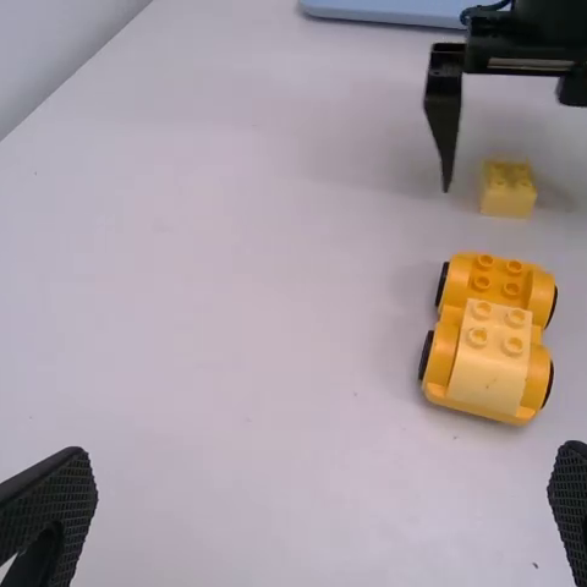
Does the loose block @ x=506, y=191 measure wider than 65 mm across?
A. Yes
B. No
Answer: B
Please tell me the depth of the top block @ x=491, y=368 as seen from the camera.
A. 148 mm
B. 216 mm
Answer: B
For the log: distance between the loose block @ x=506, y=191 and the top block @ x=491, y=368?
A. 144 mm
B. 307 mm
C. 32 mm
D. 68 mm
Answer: A
